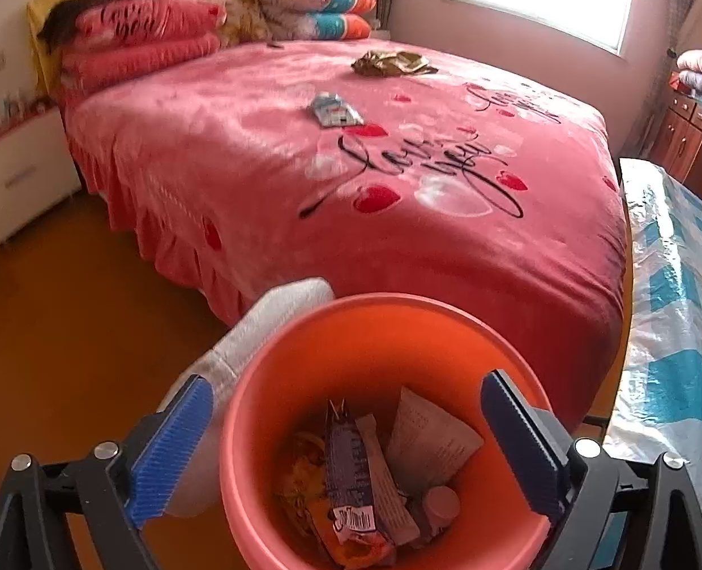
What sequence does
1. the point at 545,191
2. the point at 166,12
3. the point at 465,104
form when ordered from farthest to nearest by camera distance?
the point at 166,12 > the point at 465,104 > the point at 545,191

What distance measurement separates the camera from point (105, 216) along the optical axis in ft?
3.608

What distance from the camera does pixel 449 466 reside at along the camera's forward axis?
28.1 centimetres

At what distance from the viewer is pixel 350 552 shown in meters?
0.230

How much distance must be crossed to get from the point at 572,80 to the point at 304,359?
285.3cm

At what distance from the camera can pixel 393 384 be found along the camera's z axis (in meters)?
0.314

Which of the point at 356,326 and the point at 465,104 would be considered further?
the point at 465,104

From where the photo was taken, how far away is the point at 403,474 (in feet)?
1.003

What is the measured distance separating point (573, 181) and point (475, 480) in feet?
1.703

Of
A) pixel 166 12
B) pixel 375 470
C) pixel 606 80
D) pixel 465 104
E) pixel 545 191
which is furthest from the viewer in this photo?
pixel 606 80

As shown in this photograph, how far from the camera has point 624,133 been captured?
1833 mm

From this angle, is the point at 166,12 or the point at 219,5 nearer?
the point at 166,12

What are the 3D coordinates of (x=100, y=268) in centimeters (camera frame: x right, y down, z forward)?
(-82.1, -5.0, 92.3)

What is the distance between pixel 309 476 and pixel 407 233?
25.9cm

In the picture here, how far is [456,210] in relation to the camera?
1.238 feet

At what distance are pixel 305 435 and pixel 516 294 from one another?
0.792 feet

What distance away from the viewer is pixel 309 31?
4.786 ft

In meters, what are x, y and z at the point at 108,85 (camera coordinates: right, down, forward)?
(-0.905, -0.746, 0.902)

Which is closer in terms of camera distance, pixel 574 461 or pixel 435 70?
pixel 574 461

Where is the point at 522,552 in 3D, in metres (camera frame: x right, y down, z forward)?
(0.096, 0.149, 0.133)

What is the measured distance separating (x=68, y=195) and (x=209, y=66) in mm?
838

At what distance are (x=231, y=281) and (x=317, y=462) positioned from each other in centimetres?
36.5

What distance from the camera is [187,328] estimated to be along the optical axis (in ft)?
2.702
